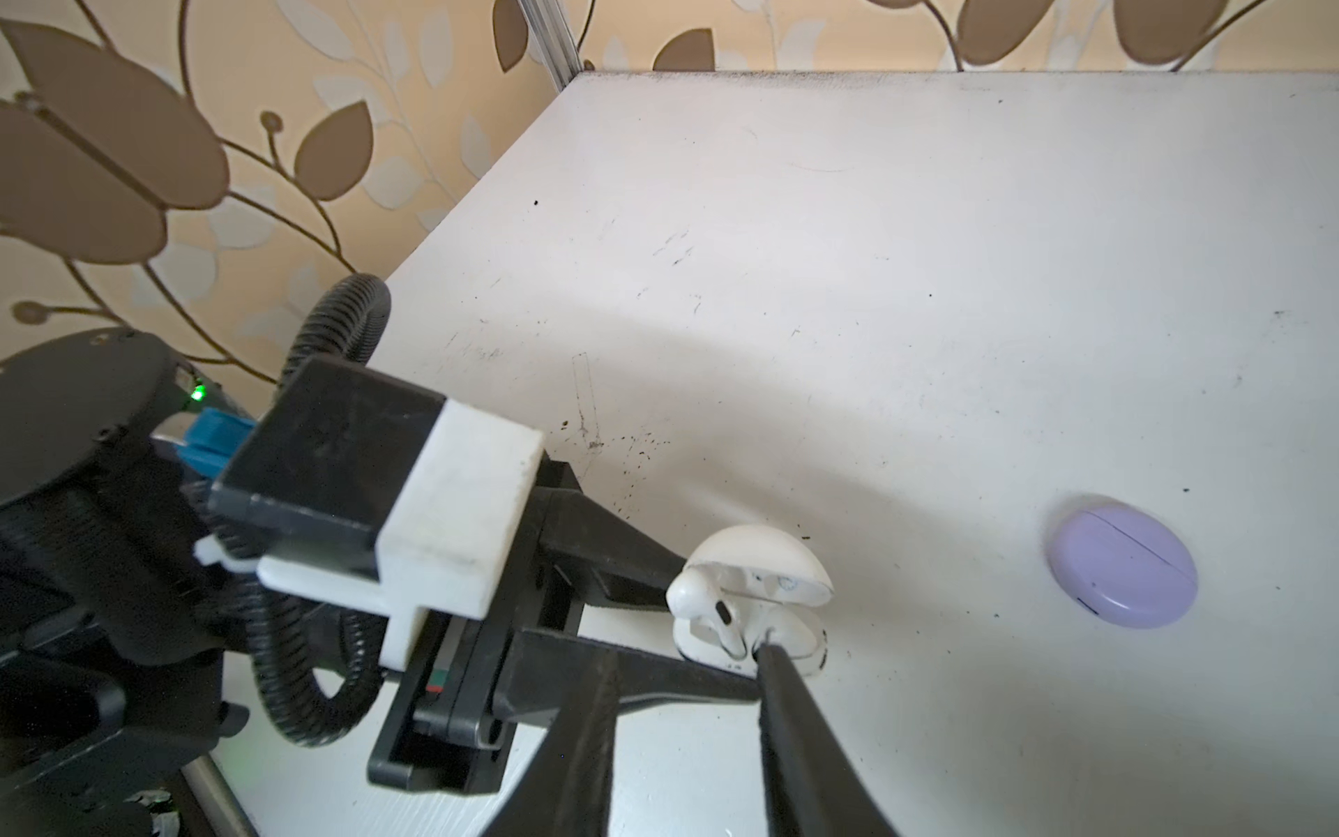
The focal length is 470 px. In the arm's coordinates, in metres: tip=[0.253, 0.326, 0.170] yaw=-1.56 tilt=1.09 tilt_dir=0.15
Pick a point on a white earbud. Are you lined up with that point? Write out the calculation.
White earbud: pixel (707, 604)
Spot straight below the gripper: (732, 703)
Gap right in the picture ≈ -0.004 m
Gap up in the picture ≈ 0.023 m
Picture right, in the arm's axes = (cos(yaw), sin(yaw)) = (cos(-1.56), sin(-1.56)) = (0.011, -1.000)
Picture up, in the arm's axes = (-sin(yaw), cos(yaw)) = (1.000, 0.011)
Move = gap right × picture right + gap up × picture up = -0.004 × (0.011, -1.000) + 0.023 × (1.000, 0.011) = (0.023, 0.004) m
Goal = tip + move = (0.253, 0.326) + (0.023, 0.004) = (0.276, 0.330) m
Length of the move = √(0.023² + 0.004²) = 0.023 m
Lined up (within 0.02 m)? 0.023 ≥ 0.02, so no
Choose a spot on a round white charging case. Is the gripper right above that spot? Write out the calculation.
Round white charging case: pixel (789, 561)
Spot straight below the gripper: (732, 703)
Gap right in the picture ≈ 0.022 m
Gap up in the picture ≈ 0.034 m
Picture right, in the arm's axes = (cos(yaw), sin(yaw)) = (cos(-1.56), sin(-1.56)) = (0.011, -1.000)
Picture up, in the arm's axes = (-sin(yaw), cos(yaw)) = (1.000, 0.011)
Move = gap right × picture right + gap up × picture up = 0.022 × (0.011, -1.000) + 0.034 × (1.000, 0.011) = (0.034, -0.022) m
Goal = tip + move = (0.253, 0.326) + (0.034, -0.022) = (0.287, 0.304) m
Length of the move = √(0.034² + (-0.022)²) = 0.040 m
Lined up (within 0.02 m)? 0.040 ≥ 0.02, so no
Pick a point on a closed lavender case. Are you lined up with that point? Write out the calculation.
Closed lavender case: pixel (1118, 572)
Spot straight below the gripper: (732, 703)
Gap right in the picture ≈ 0.157 m
Gap up in the picture ≈ 0.049 m
Picture right, in the arm's axes = (cos(yaw), sin(yaw)) = (cos(-1.56), sin(-1.56)) = (0.011, -1.000)
Picture up, in the arm's axes = (-sin(yaw), cos(yaw)) = (1.000, 0.011)
Move = gap right × picture right + gap up × picture up = 0.157 × (0.011, -1.000) + 0.049 × (1.000, 0.011) = (0.051, -0.156) m
Goal = tip + move = (0.253, 0.326) + (0.051, -0.156) = (0.304, 0.170) m
Length of the move = √(0.051² + (-0.156)²) = 0.164 m
Lined up (within 0.02 m)? 0.164 ≥ 0.02, so no
